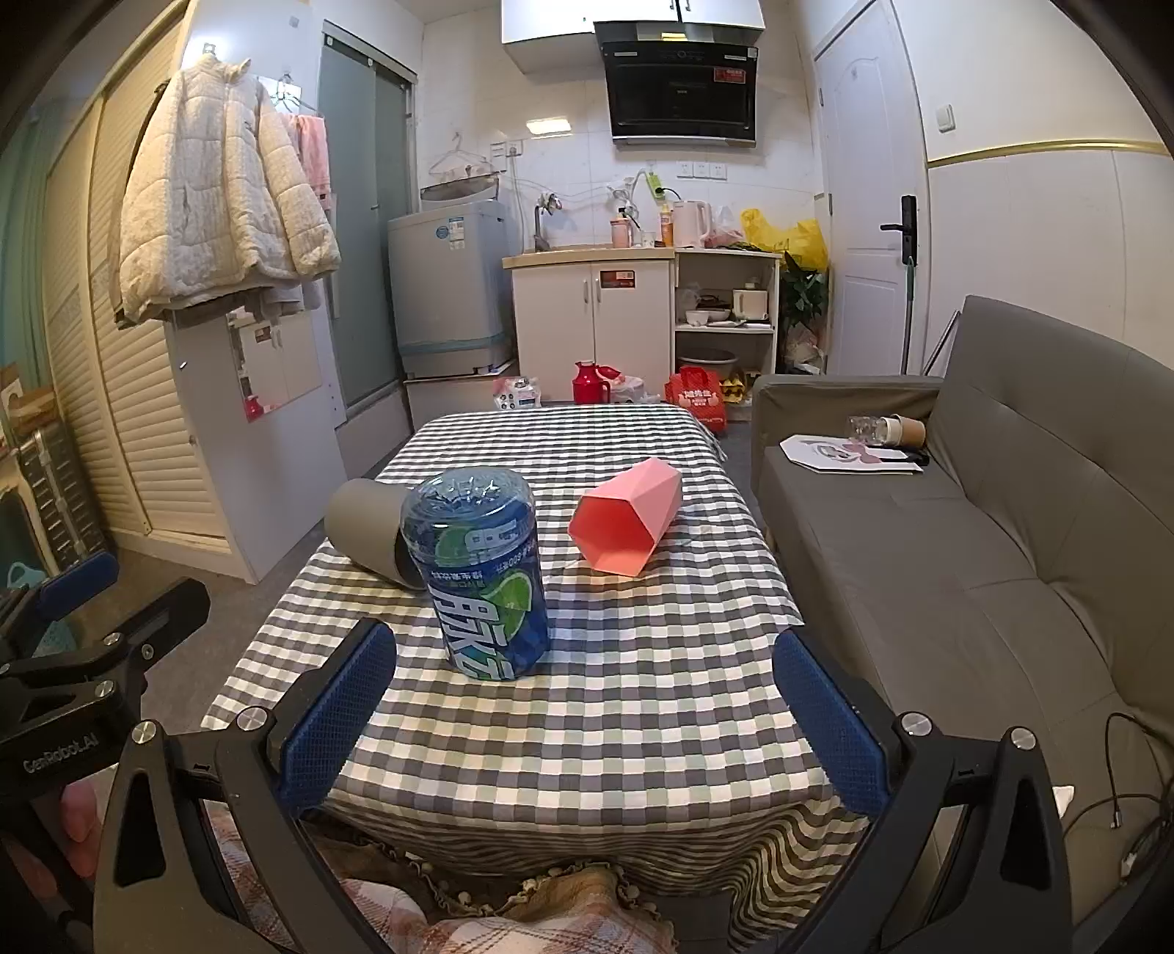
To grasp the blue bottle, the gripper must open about 6.0 centimetres.
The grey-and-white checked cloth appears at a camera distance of 20.2 centimetres.
